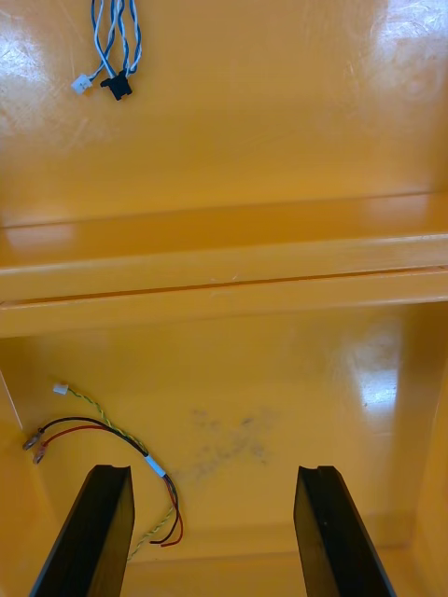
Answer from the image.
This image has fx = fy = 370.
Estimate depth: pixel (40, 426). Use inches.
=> About 10.2 inches
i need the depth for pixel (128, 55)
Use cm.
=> About 17.2 centimetres
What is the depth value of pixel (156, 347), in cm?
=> About 23.7 centimetres
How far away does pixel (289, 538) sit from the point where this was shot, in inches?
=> About 12.5 inches
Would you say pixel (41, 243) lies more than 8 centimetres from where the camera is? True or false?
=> True
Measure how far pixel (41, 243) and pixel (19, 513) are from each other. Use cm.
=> About 20.0 centimetres
